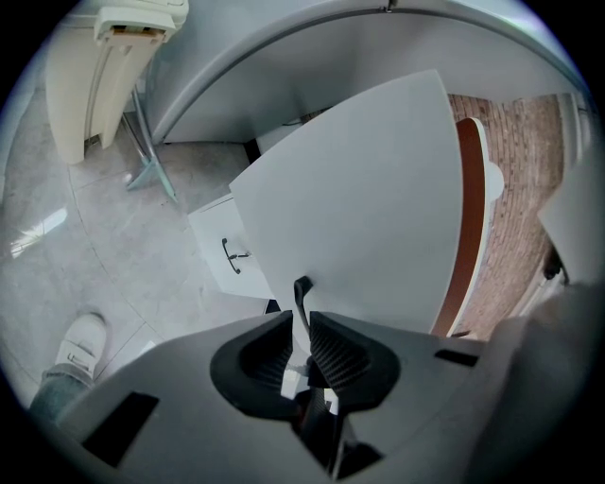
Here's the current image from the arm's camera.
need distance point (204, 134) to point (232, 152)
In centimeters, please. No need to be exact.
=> ~21 cm
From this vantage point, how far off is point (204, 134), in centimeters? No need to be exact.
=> ~42 cm
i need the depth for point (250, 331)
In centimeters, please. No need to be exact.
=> ~7 cm
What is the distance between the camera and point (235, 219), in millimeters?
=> ~336 mm
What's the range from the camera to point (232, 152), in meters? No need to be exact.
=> ~0.62 m
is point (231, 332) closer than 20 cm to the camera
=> Yes
